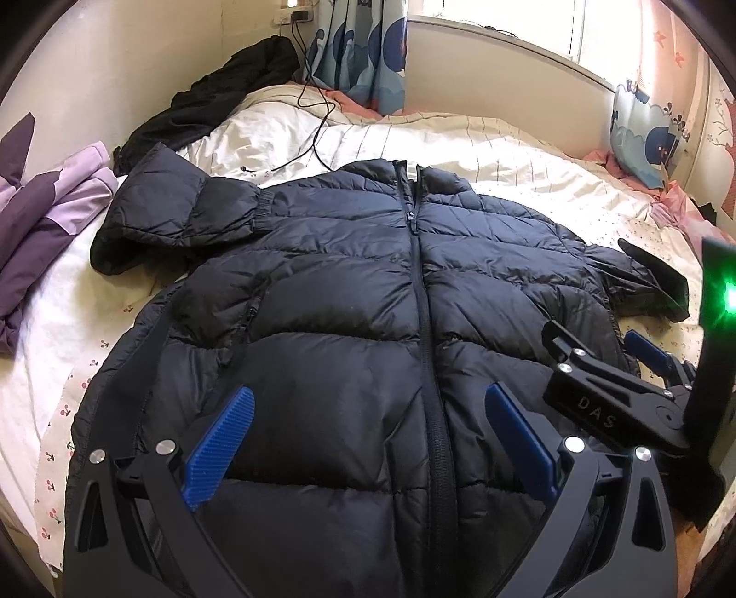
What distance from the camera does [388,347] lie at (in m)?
0.192

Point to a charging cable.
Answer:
(313, 143)

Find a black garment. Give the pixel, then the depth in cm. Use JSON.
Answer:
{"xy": [221, 97], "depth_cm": 50.7}

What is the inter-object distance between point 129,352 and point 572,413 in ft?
0.968

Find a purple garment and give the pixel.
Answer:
(51, 230)

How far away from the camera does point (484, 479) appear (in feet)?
0.393

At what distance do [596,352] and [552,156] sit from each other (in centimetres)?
75.9

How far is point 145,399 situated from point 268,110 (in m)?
0.725

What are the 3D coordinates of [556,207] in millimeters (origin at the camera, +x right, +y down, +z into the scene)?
(448, -244, 534)

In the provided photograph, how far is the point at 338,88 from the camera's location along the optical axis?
73.5 cm

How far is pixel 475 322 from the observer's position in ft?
0.684

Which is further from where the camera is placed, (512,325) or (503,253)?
(503,253)

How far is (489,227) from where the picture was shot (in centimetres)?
37.0

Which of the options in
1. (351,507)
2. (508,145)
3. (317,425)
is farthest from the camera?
(508,145)

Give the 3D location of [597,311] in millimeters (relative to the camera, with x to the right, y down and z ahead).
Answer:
(245, 2, 230)

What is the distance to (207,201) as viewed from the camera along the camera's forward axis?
0.928 ft

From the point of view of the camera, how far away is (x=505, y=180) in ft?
1.935

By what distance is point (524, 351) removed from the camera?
7.88 inches

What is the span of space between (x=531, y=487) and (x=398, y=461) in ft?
0.261

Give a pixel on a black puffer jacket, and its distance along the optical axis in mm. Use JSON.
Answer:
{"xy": [350, 295], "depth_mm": 231}

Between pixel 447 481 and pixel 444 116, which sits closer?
pixel 447 481
